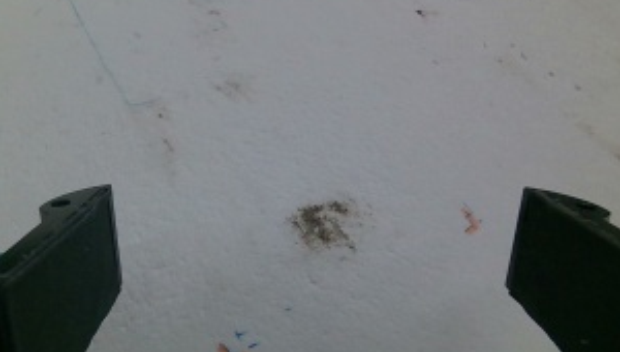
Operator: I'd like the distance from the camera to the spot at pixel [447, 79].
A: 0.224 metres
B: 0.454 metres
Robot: A
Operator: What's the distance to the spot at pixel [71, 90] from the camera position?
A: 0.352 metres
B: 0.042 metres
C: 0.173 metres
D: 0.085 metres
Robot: C
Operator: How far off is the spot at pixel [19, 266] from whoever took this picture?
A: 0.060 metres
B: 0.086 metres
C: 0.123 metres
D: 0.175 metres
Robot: A
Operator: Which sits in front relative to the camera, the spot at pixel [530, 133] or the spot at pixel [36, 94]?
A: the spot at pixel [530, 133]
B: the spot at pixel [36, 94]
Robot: B
